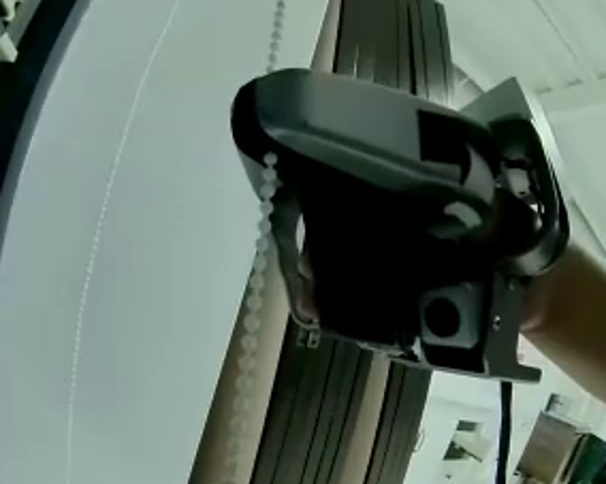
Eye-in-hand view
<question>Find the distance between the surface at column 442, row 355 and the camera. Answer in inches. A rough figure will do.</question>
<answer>6 in from the camera.</answer>
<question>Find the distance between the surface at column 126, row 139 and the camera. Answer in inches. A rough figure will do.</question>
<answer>11 in from the camera.</answer>
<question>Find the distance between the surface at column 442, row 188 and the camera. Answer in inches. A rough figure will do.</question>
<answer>5 in from the camera.</answer>
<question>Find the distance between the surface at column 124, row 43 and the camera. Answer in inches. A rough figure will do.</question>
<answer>11 in from the camera.</answer>
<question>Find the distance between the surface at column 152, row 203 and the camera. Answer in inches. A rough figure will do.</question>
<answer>11 in from the camera.</answer>
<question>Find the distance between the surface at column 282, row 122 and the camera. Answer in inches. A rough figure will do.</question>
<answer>4 in from the camera.</answer>
